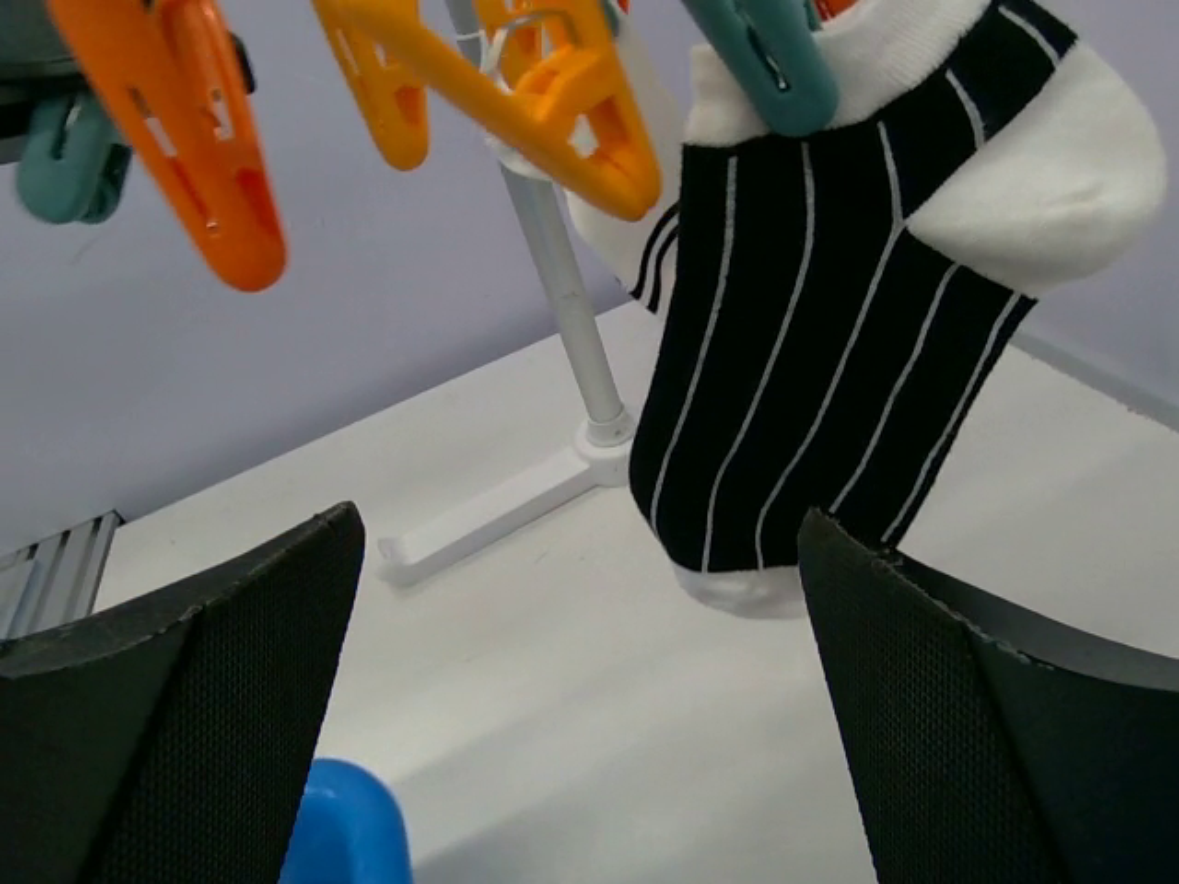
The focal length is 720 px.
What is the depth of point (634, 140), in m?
0.133
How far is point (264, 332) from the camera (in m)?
0.624
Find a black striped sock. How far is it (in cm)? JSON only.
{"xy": [829, 354], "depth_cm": 16.0}
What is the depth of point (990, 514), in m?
0.410
